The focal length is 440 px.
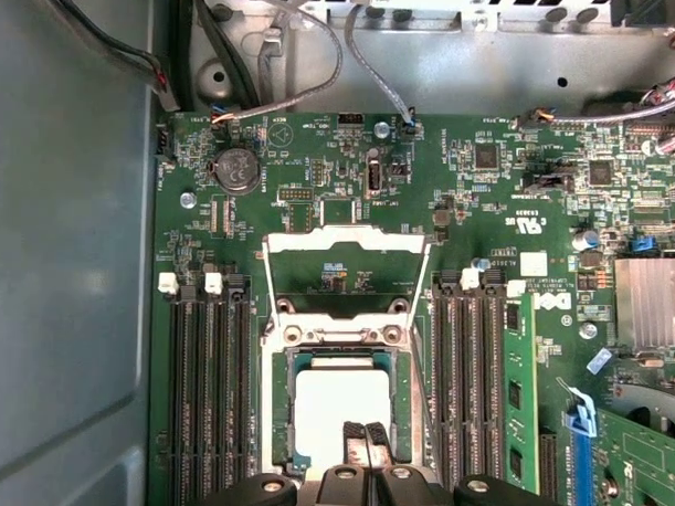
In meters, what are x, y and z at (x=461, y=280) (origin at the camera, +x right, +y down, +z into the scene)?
(0.056, 0.012, 0.199)

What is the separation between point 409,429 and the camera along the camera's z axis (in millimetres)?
206

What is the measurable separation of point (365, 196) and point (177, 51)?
0.126 metres

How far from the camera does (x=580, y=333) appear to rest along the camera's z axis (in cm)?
21.2

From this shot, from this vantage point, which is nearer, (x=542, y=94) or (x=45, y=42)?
(x=45, y=42)

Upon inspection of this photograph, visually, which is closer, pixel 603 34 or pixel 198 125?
pixel 198 125

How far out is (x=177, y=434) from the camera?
202 mm

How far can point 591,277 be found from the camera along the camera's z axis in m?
0.212

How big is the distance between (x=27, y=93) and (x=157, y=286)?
10.3cm

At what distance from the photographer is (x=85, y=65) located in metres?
0.157

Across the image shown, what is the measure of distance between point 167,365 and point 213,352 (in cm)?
2.3

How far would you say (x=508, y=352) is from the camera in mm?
200

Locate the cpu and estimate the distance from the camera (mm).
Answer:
(345, 401), 198 mm

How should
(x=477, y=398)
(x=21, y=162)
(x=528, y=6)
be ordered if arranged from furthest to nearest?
(x=528, y=6) > (x=477, y=398) > (x=21, y=162)

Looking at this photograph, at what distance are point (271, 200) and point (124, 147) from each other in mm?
68

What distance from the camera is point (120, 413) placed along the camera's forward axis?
182mm

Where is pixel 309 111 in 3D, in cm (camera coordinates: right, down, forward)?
(-1.5, -7.5, 23.2)

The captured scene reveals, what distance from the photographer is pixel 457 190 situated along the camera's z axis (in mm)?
216
